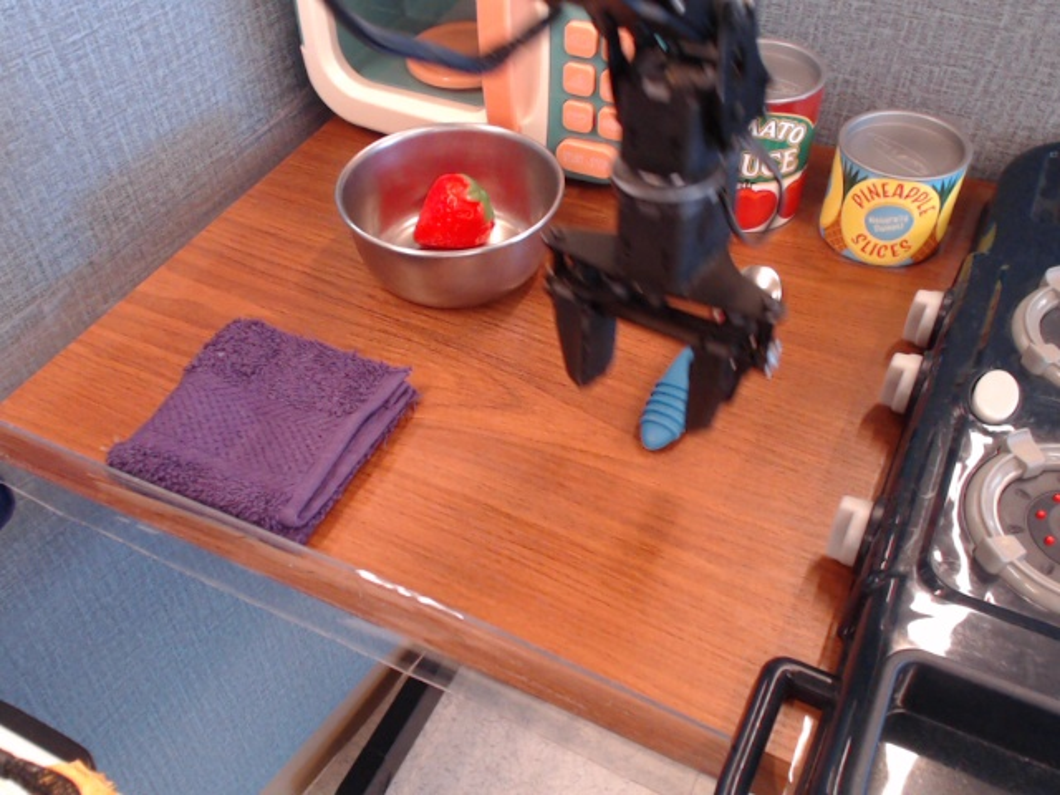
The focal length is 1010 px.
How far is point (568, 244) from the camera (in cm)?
40.1
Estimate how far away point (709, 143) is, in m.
0.345
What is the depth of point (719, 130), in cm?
33.5
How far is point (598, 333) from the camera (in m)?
0.428
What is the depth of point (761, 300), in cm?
37.0
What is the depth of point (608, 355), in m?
0.445
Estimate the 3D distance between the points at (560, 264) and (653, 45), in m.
0.096
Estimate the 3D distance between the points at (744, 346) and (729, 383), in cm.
1.6
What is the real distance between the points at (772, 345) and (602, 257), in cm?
7.4
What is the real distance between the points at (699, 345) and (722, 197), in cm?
5.6
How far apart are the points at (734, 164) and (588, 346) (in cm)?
9.7
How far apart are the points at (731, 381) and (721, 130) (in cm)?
9.8
